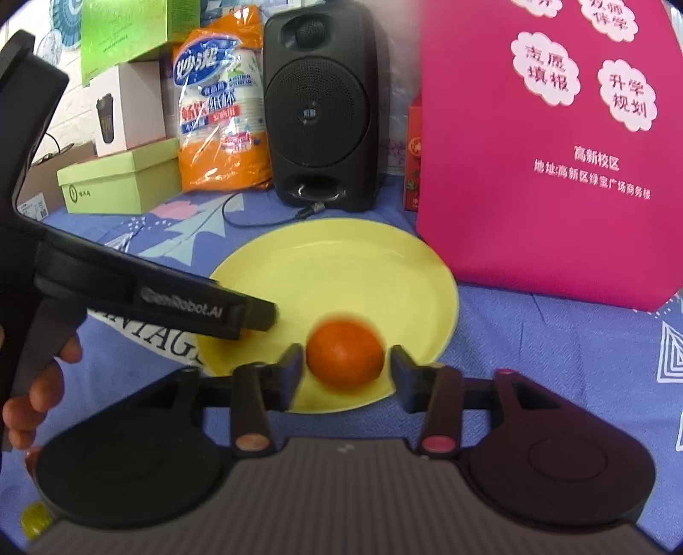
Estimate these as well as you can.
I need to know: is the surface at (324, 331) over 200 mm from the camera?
Nope
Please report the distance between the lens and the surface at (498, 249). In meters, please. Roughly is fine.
Roughly 0.22 m.
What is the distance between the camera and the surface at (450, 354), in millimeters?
Roughly 191 mm.
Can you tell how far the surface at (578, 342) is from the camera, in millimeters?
Somewhere near 184 mm.
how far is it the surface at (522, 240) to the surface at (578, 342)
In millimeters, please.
The distance is about 89 mm.
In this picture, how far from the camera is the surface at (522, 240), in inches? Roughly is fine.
That's 8 in.
